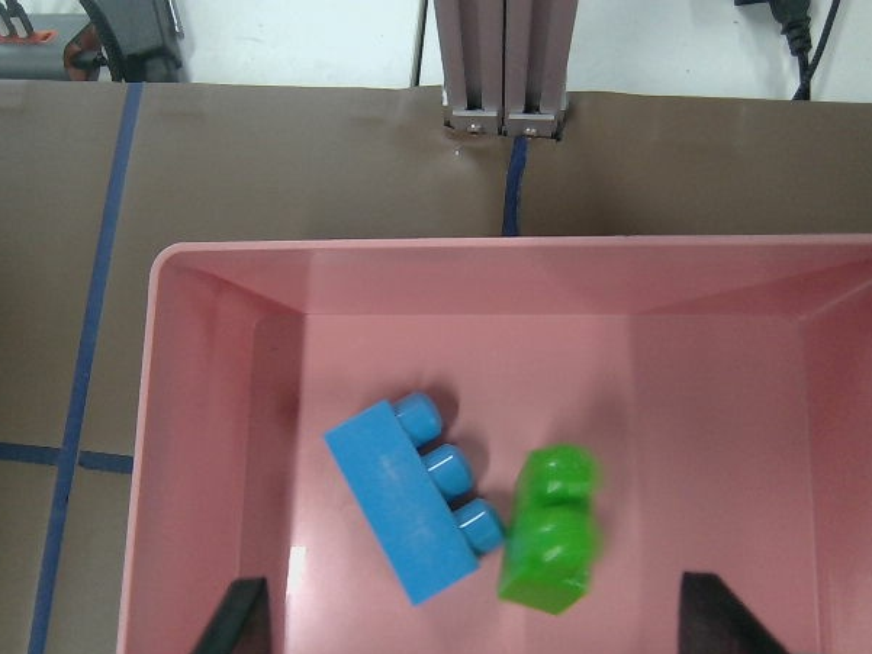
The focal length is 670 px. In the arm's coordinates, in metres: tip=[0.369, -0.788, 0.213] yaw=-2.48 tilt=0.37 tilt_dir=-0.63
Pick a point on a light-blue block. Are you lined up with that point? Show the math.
Light-blue block: at (409, 502)
Spot straight below the gripper: (487, 549)
Gap right in the picture ≈ -0.038 m
Gap up in the picture ≈ 0.023 m
Picture right, in the arm's axes = (cos(yaw), sin(yaw)) = (cos(-2.48), sin(-2.48)) = (-0.789, -0.614)
Picture up, in the arm's axes = (-sin(yaw), cos(yaw)) = (0.614, -0.789)
Move = gap right * picture right + gap up * picture up = -0.038 * (-0.789, -0.614) + 0.023 * (0.614, -0.789) = (0.044, 0.005) m
Target = tip + move = (0.369, -0.788) + (0.044, 0.005) = (0.413, -0.783) m
Length of the move = sqrt(0.044^2 + 0.005^2) = 0.044 m
Lined up (within 0.02 m)? 0.044 >= 0.02, so no
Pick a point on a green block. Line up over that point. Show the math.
Green block: at (547, 530)
Spot straight below the gripper: (487, 549)
Gap right in the picture ≈ 0.027 m
Gap up in the picture ≈ 0.009 m
Picture right, in the arm's axes = (cos(yaw), sin(yaw)) = (cos(-2.48), sin(-2.48)) = (-0.789, -0.614)
Picture up, in the arm's axes = (-sin(yaw), cos(yaw)) = (0.614, -0.789)
Move = gap right * picture right + gap up * picture up = 0.027 * (-0.789, -0.614) + 0.009 * (0.614, -0.789) = (-0.016, -0.024) m
Target = tip + move = (0.369, -0.788) + (-0.016, -0.024) = (0.353, -0.812) m
Length of the move = sqrt((-0.016)^2 + (-0.024)^2) = 0.029 m
Lined up already (within 0.02 m)? 0.029 >= 0.02, so no
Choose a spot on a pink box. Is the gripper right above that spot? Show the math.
Pink box: at (199, 466)
Spot straight below the gripper: (487, 549)
Gap right in the picture ≈ -0.139 m
Gap up in the picture ≈ 0.043 m
Picture right, in the arm's axes = (cos(yaw), sin(yaw)) = (cos(-2.48), sin(-2.48)) = (-0.789, -0.614)
Picture up, in the arm's axes = (-sin(yaw), cos(yaw)) = (0.614, -0.789)
Move = gap right * picture right + gap up * picture up = -0.139 * (-0.789, -0.614) + 0.043 * (0.614, -0.789) = (0.136, 0.051) m
Target = tip + move = (0.369, -0.788) + (0.136, 0.051) = (0.505, -0.737) m
Length of the move = sqrt(0.136^2 + 0.051^2) = 0.145 m
Lined up (within 0.02 m)? 0.145 >= 0.02, so no
